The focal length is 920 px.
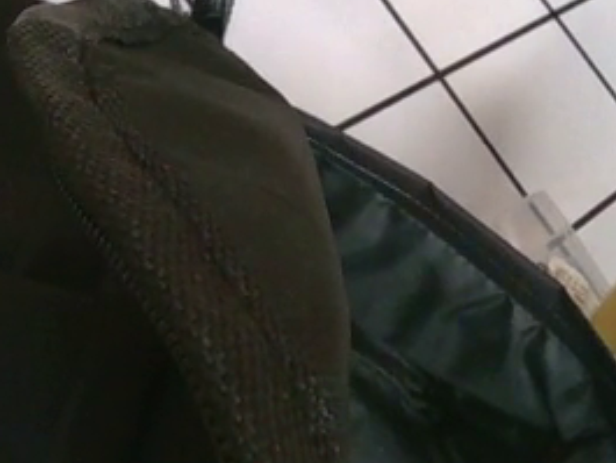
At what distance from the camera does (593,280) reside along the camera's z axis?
44.7 cm

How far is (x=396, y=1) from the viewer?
46.8 centimetres

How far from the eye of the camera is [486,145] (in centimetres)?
45.9

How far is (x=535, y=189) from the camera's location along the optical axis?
0.459 meters

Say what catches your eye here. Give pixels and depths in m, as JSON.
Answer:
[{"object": "woven strap", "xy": [210, 226], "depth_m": 0.075}]

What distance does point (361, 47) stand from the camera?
1.466 feet

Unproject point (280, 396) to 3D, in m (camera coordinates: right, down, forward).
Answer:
(-0.002, 0.012, 0.066)

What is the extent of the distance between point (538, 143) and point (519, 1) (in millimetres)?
89

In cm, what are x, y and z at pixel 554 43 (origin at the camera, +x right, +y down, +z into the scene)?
(13.6, -10.4, 50.6)

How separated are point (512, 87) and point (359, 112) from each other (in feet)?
0.319

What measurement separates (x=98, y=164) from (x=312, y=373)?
0.083ft

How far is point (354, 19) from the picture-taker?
45.2 centimetres

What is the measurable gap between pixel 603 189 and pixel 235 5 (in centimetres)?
21.1

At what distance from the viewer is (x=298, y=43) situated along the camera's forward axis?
0.432 m

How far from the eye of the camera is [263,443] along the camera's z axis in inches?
2.50
